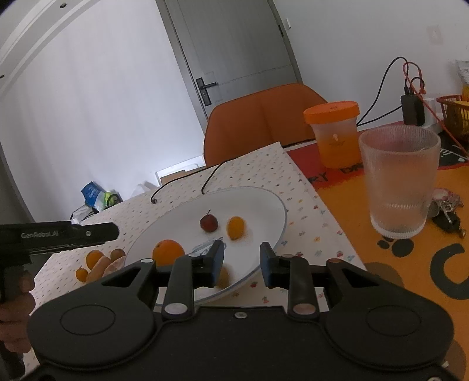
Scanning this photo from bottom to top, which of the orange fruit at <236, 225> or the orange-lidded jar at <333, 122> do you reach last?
the orange-lidded jar
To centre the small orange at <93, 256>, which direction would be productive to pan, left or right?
left
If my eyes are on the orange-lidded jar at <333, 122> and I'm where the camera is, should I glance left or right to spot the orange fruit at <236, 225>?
left
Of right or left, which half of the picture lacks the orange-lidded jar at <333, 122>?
left
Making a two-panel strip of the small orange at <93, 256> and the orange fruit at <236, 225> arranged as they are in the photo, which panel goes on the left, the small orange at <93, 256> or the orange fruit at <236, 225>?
the small orange
